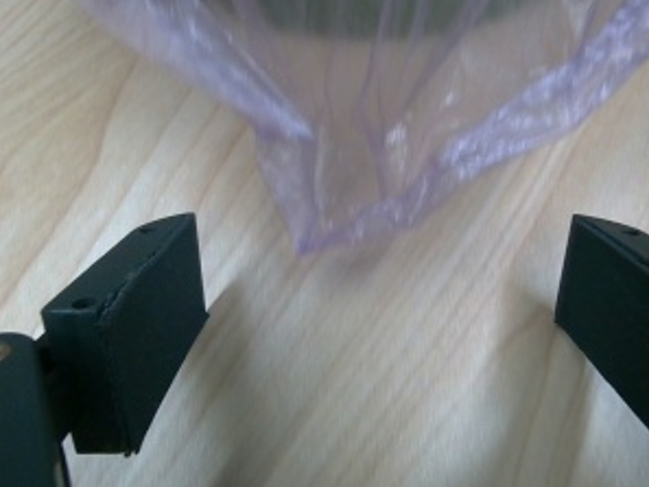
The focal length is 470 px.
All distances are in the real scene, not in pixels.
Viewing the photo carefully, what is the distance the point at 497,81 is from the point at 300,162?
52 mm

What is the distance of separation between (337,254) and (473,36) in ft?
0.210

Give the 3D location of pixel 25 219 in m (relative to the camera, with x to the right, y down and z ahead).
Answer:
(-0.073, -0.006, 0.117)

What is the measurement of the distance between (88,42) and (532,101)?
5.09 inches

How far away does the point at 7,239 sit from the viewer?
0.115 meters

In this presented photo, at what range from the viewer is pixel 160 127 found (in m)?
0.128

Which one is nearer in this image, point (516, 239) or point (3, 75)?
point (516, 239)

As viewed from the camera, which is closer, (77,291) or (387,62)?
(77,291)

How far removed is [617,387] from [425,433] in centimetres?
3.5

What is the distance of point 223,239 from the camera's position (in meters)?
0.112

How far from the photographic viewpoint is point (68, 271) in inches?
4.35

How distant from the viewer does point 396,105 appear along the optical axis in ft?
0.357

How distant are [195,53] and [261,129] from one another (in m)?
0.027

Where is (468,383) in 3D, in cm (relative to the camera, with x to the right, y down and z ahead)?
(2.9, 2.8, 9.5)

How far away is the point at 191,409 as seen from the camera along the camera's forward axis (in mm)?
96

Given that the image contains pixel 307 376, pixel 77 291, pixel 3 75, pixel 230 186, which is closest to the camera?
pixel 77 291

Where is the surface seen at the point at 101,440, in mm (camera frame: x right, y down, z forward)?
(-32, 28, 68)

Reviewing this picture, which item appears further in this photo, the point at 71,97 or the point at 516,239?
the point at 71,97

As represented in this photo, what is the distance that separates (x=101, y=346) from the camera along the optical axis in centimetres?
6.3

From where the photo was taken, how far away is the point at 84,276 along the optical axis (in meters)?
0.071

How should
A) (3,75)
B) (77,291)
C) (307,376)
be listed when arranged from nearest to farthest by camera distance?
(77,291) < (307,376) < (3,75)

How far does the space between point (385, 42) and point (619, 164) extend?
0.220 ft

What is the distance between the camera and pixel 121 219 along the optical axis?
0.116 meters
